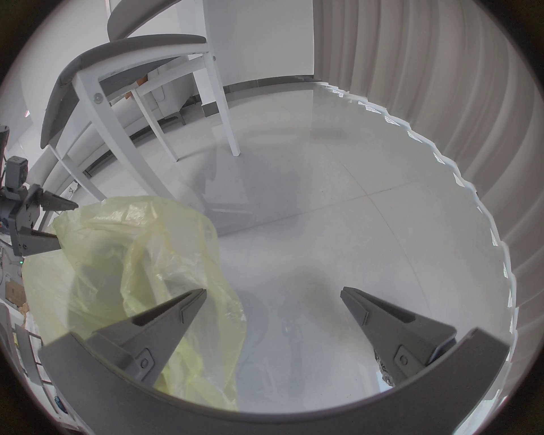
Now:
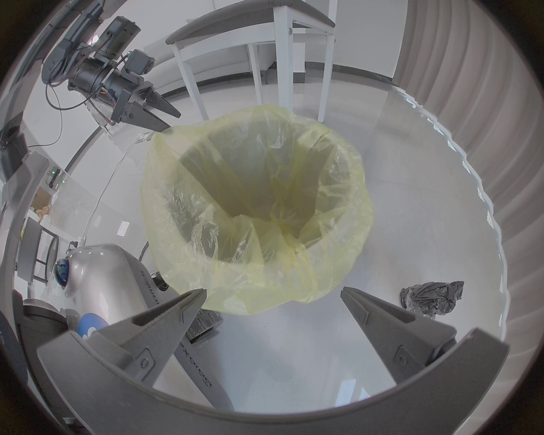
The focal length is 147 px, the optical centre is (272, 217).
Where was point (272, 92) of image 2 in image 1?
[188, 133]
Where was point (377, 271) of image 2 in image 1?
[336, 335]
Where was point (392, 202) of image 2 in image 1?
[338, 235]
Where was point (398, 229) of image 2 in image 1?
[353, 269]
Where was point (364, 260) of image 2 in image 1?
[316, 329]
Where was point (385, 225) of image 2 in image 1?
[334, 272]
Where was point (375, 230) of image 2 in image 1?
[323, 286]
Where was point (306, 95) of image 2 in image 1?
[222, 126]
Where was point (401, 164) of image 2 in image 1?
[340, 174]
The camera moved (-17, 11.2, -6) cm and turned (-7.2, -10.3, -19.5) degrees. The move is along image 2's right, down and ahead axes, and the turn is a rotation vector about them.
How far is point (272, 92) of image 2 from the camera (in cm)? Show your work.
Match in image 1: (188, 133)
Lens distortion: too large to triangulate
Depth ≈ 84.1 cm
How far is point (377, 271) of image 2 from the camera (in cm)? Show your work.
Match in image 1: (336, 335)
Lens distortion: too large to triangulate
Depth ≈ 30.4 cm
